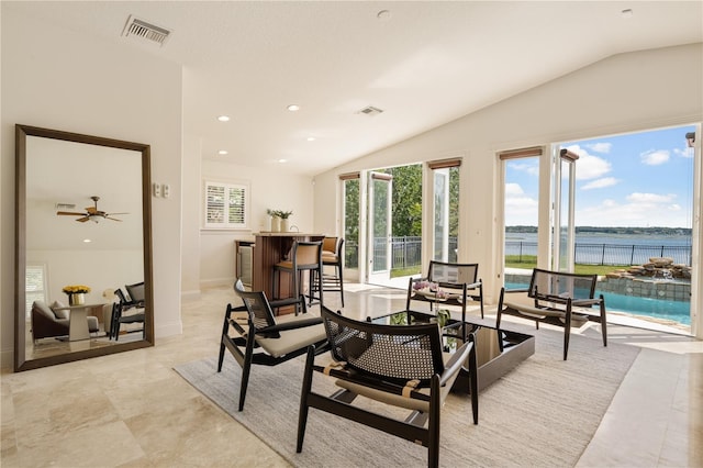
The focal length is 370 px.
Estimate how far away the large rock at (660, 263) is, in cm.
554.3
